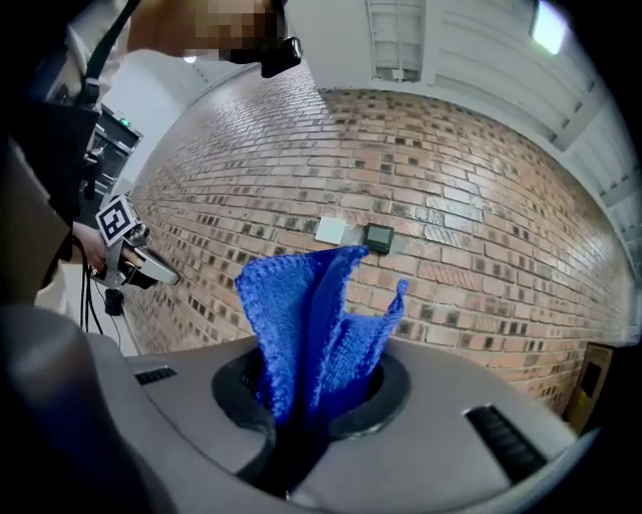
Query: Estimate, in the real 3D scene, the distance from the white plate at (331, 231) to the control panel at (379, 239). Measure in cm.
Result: 16.0
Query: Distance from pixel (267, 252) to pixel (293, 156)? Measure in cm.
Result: 47.3
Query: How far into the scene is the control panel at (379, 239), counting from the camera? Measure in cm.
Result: 45.8
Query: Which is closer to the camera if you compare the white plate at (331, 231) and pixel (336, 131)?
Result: white plate at (331, 231)
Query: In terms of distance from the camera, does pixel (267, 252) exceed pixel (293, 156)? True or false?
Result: false
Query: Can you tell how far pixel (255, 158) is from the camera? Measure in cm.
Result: 71.2
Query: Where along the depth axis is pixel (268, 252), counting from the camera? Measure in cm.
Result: 55.7
